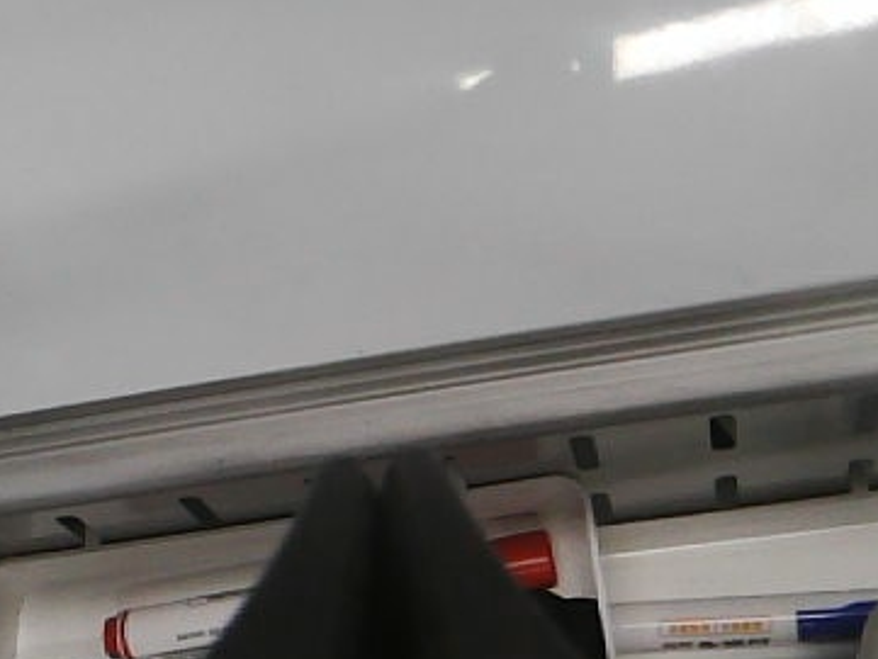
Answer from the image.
the marker at x=779, y=621 ahead of fingertips along the approach axis	0.191 m
the marker at x=779, y=621 in-plane gripper correction	Right: 0.117 m, down: 0.166 m
